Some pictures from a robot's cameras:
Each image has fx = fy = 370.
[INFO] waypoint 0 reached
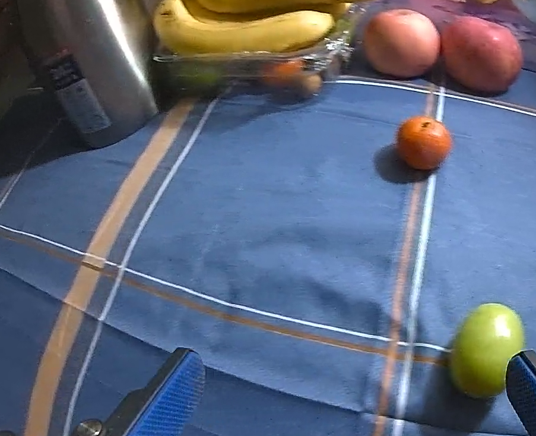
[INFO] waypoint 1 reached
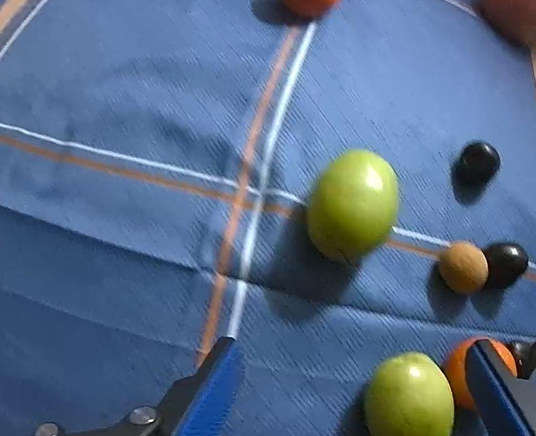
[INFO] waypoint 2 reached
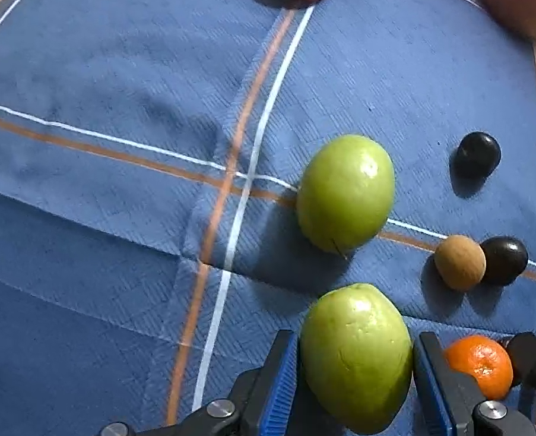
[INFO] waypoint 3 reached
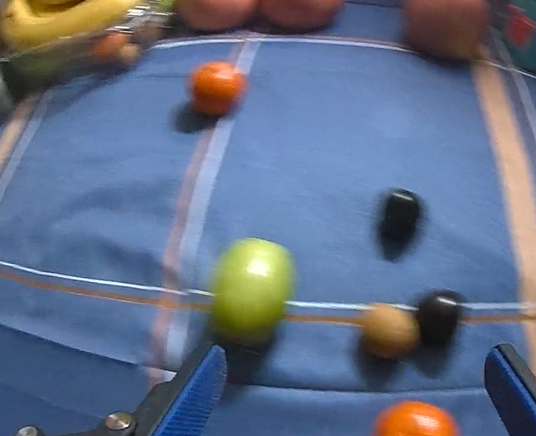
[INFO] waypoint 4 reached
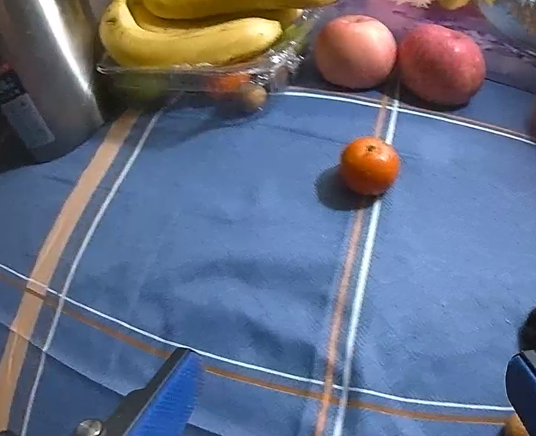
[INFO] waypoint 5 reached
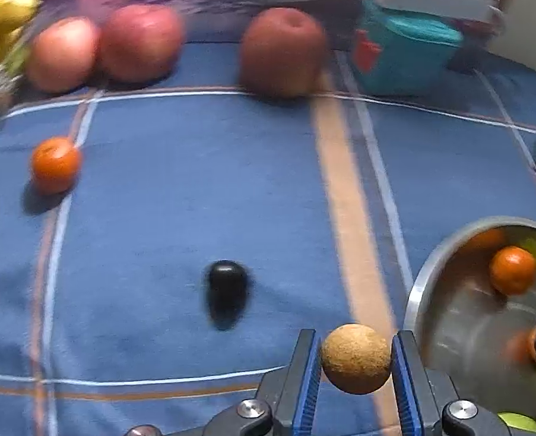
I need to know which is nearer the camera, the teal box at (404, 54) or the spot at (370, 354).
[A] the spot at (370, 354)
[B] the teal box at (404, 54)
A
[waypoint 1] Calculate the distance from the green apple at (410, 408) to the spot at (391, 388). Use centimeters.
1.1 centimetres
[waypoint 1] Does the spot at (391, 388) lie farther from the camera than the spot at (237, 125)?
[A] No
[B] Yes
A
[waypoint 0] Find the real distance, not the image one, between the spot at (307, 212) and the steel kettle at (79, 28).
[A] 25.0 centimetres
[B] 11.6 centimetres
A
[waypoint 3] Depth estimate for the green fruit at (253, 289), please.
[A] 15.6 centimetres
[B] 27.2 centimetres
A
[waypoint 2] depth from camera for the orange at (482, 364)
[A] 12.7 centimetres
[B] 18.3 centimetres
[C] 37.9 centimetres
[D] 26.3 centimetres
A
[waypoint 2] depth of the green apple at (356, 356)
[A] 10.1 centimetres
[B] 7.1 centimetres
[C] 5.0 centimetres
A
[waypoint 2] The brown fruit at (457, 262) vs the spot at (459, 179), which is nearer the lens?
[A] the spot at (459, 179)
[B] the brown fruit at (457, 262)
B
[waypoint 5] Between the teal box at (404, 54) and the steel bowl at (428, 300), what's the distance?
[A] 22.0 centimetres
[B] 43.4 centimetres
A
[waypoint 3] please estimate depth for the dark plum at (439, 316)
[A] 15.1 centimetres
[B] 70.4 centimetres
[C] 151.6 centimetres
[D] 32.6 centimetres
A
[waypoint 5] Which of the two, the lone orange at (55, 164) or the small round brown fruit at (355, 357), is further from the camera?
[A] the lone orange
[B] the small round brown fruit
A
